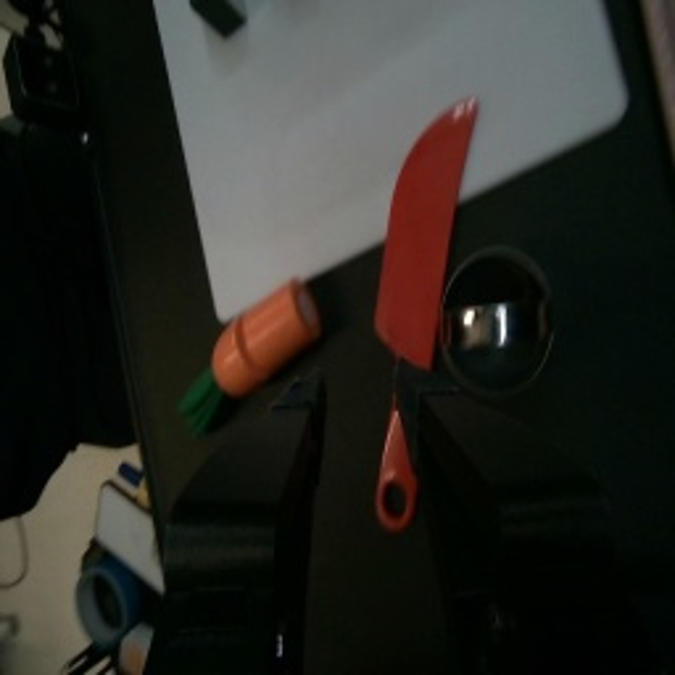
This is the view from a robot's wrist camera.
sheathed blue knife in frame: false
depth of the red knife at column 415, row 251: 0.245 m
